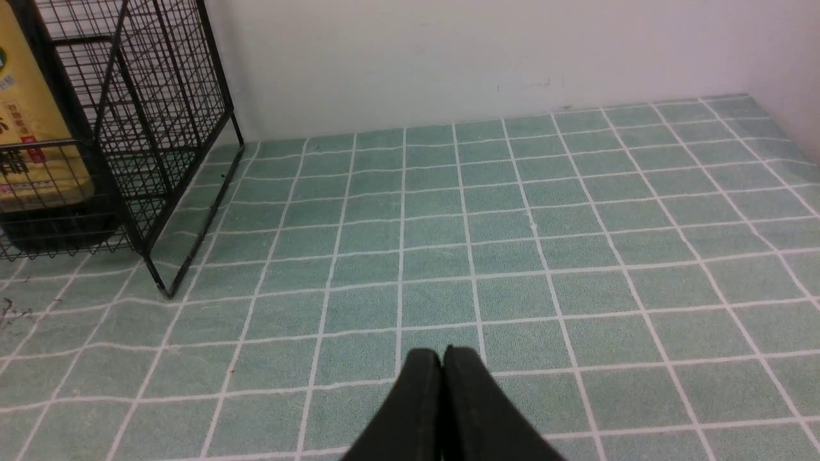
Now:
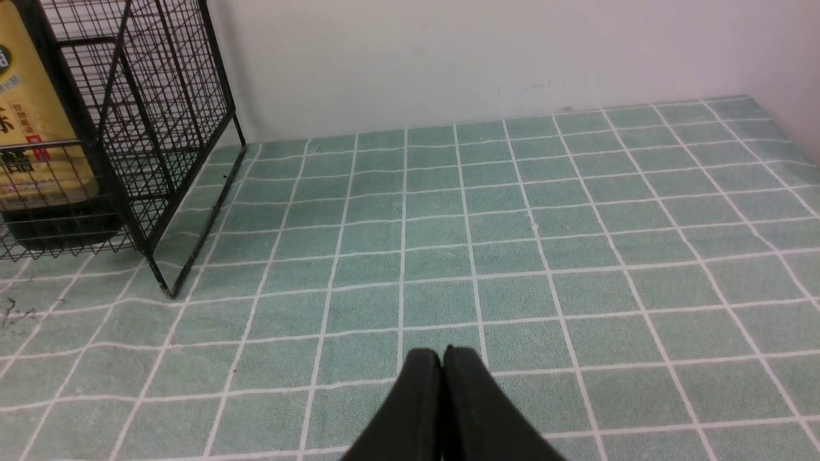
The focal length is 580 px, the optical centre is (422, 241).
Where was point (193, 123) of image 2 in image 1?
[190, 123]
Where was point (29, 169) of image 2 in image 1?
[24, 170]
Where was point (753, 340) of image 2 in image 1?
[752, 340]
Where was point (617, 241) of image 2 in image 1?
[616, 241]
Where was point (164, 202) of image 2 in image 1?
[161, 202]
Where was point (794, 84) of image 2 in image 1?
[793, 83]
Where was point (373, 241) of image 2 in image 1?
[371, 241]
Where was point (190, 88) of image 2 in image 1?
[188, 87]
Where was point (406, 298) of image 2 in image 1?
[404, 298]
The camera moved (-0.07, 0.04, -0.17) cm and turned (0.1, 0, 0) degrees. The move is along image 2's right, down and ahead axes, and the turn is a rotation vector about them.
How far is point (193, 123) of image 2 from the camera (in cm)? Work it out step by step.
Match in image 1: (190, 123)
Lens distortion: small
With the camera's turn undone = (190, 123) rotated by (-0.1, 0, 0) degrees = (190, 124)
Shift in x = 190 − 193 = -3 px, too small to triangulate
Estimated depth ≈ 50.3 cm
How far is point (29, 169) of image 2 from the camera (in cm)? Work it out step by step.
Match in image 1: (24, 170)
Lens distortion: small
With the camera's turn undone = (24, 170) rotated by (-0.1, 0, 0) degrees = (24, 171)
Shift in x = 24 − 29 = -5 px, too small to triangulate
Estimated depth ≈ 35.6 cm
